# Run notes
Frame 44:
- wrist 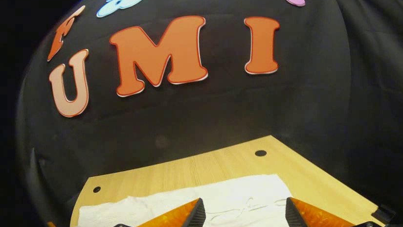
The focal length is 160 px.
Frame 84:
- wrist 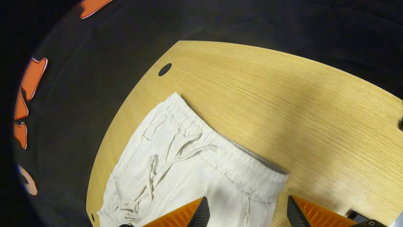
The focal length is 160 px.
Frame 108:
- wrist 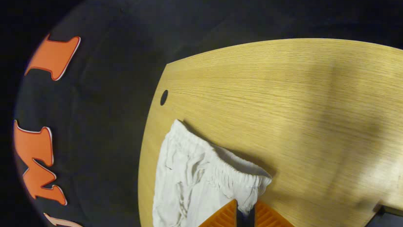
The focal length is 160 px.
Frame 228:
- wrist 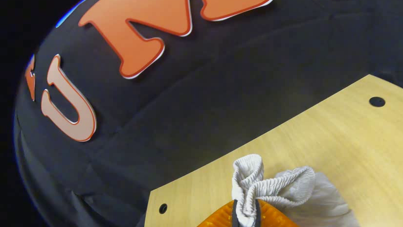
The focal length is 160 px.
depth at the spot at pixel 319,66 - 279 mm
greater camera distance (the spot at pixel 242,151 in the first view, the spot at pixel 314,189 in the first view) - The spot at pixel 242,151 in the first view
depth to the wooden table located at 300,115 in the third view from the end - 171 mm
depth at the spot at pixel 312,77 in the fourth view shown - 294 mm
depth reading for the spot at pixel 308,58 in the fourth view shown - 274 mm
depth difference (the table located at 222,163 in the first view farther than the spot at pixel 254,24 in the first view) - 135 mm
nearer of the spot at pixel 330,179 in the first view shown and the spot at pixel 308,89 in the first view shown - The spot at pixel 330,179 in the first view shown
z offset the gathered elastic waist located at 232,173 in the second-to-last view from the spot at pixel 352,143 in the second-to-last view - 60 mm
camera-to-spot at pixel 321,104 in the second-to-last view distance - 124 mm
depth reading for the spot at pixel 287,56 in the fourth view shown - 280 mm
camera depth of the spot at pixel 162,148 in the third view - 348 mm
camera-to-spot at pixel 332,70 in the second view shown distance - 170 mm
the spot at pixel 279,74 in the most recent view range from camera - 300 mm
